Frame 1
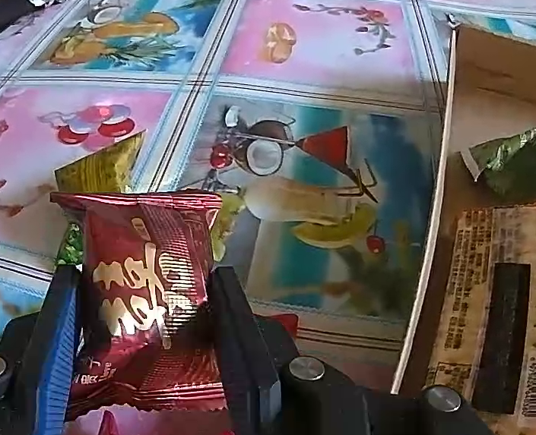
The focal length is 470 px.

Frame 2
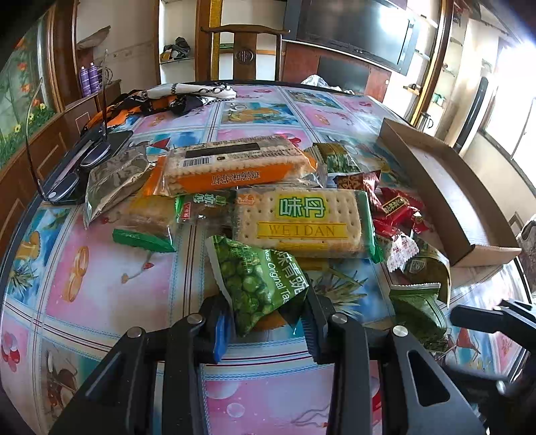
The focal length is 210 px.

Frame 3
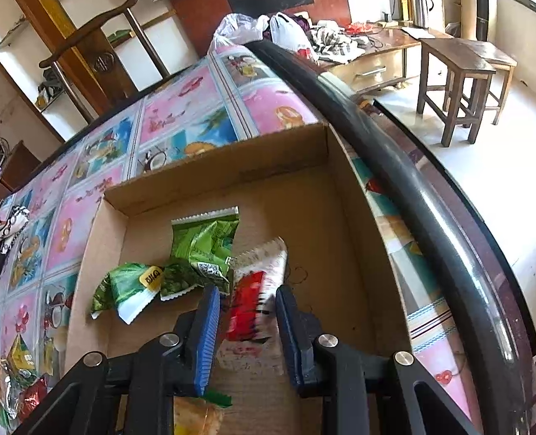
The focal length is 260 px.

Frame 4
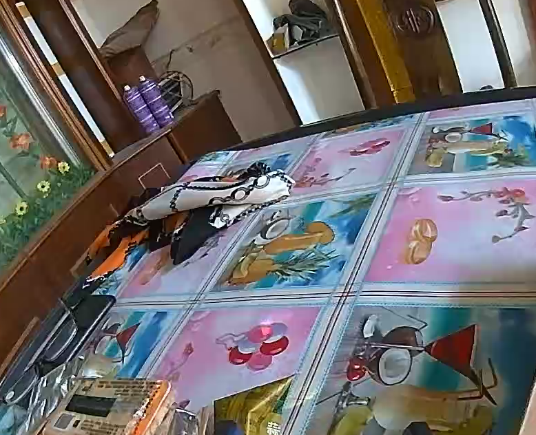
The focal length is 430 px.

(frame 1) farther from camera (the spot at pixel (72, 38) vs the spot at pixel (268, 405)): the spot at pixel (72, 38)
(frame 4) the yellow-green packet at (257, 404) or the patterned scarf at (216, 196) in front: the yellow-green packet
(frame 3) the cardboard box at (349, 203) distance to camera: 16 cm
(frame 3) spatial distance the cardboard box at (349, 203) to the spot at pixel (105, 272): 20 cm
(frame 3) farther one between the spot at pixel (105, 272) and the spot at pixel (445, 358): the spot at pixel (105, 272)
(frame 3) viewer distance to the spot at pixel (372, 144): 19 cm
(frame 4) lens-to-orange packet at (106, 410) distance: 23 cm
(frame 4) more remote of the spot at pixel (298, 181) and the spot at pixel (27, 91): the spot at pixel (27, 91)
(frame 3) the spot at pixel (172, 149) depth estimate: 27 cm
